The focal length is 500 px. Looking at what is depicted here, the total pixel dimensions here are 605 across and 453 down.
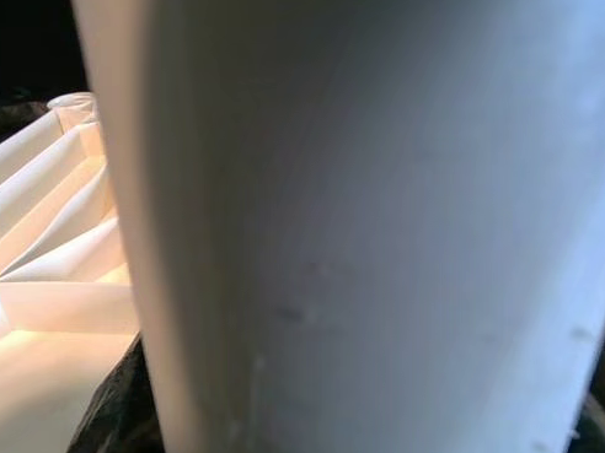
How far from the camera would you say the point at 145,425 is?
0.196 feet

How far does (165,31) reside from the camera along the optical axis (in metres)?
0.048

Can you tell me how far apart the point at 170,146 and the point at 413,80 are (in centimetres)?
2.5

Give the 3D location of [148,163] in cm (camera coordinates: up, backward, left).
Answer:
(0.7, -5.4, 1.7)

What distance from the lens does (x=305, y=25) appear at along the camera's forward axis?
0.043 meters

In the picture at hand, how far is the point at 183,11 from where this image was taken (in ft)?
0.151

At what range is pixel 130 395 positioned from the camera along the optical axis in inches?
2.41

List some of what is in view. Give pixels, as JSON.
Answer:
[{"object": "leg", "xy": [375, 255]}]

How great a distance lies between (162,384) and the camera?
0.059 meters

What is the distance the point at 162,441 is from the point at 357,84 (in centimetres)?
4.8

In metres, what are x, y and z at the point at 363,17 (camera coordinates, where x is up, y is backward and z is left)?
(0.018, -0.043, -0.005)

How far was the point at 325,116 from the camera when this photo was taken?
45 mm

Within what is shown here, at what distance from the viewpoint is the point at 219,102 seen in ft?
0.156

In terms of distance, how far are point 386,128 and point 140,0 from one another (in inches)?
1.06
